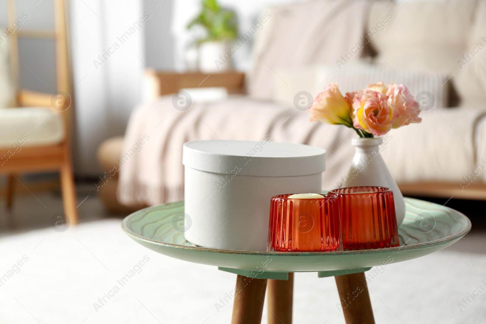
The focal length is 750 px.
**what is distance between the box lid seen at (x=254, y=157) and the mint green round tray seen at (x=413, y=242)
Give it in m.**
0.23 m

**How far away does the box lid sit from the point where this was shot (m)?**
0.92 m

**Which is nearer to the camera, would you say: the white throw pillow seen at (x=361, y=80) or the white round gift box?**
The white round gift box

